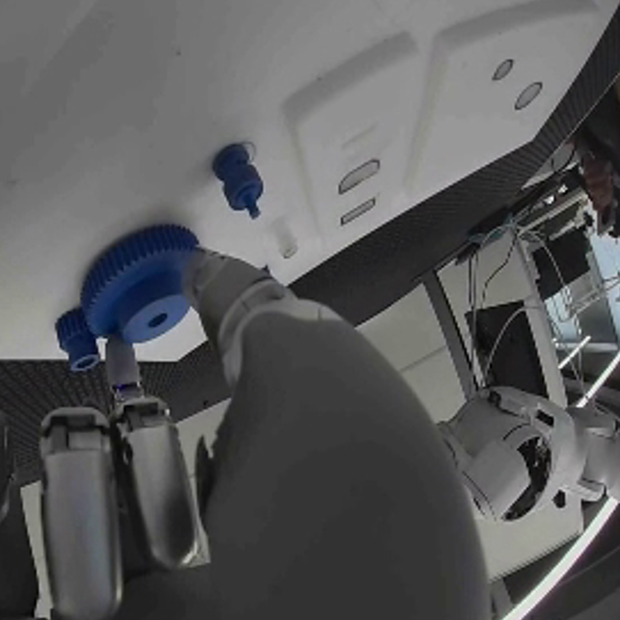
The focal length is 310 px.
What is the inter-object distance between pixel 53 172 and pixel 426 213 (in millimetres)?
333

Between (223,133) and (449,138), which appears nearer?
(223,133)

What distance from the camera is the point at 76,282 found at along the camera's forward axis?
10.6 centimetres

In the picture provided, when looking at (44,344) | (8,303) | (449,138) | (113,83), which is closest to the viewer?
(113,83)

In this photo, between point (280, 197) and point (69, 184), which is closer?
point (69, 184)

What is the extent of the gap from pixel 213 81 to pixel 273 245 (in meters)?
0.116

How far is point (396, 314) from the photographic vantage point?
53.79 inches

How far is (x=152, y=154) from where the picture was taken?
0.284ft

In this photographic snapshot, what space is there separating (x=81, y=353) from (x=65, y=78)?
0.105 m

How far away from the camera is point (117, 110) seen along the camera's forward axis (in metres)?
0.067

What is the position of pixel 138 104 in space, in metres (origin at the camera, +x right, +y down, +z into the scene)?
(-0.042, -0.048, 0.070)

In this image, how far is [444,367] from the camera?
1.314 m

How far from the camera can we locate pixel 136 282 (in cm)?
11.6

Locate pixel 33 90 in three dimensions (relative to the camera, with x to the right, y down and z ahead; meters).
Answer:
(-0.056, -0.045, 0.046)

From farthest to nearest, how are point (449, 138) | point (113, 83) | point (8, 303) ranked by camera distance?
point (449, 138) > point (8, 303) > point (113, 83)

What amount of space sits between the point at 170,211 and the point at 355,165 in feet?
0.303

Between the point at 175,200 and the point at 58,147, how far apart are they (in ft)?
0.170

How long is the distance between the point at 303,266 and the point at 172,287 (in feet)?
0.473

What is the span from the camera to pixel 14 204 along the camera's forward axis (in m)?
0.061

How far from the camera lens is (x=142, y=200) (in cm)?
10.0

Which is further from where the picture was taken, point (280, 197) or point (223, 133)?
point (280, 197)

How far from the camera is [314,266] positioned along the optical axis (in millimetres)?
277

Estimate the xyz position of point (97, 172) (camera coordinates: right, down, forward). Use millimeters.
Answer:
(-61, -37, 77)
